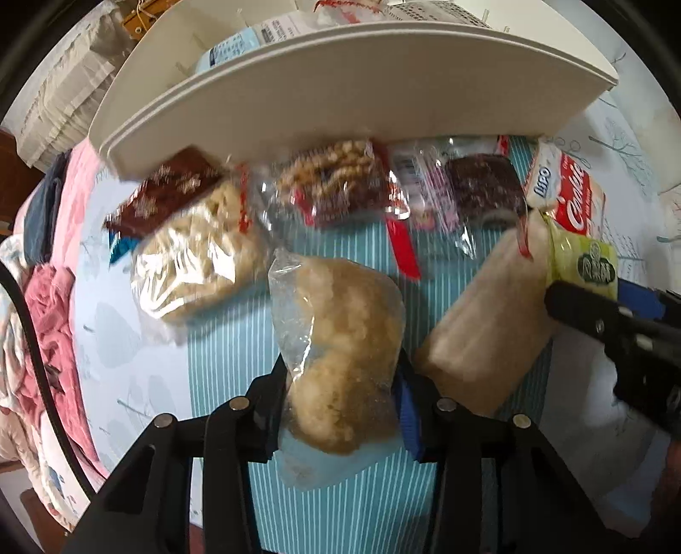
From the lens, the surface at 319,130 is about 4.8 inches away.
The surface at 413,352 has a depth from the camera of 4.8 inches.
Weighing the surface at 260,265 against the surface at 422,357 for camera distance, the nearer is the surface at 422,357.
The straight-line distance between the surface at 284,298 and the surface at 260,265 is 1.8 inches.
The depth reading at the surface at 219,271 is 5.4 inches.
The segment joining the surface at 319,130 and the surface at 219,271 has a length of 3.7 inches.
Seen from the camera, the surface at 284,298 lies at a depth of 3.8 inches.
